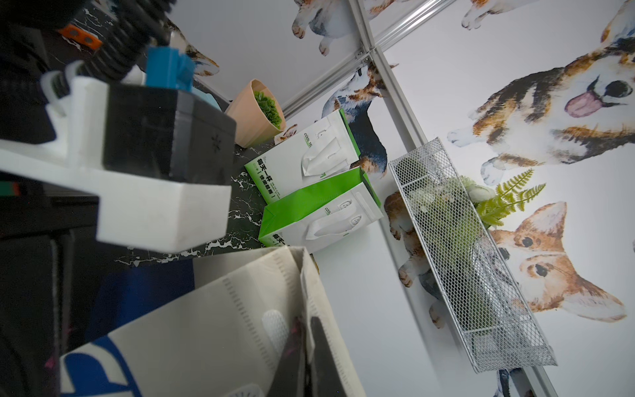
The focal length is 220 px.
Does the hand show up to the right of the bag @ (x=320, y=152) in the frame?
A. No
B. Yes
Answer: A
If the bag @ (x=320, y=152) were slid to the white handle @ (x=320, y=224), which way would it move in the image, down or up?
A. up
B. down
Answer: B
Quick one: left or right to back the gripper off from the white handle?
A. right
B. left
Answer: B
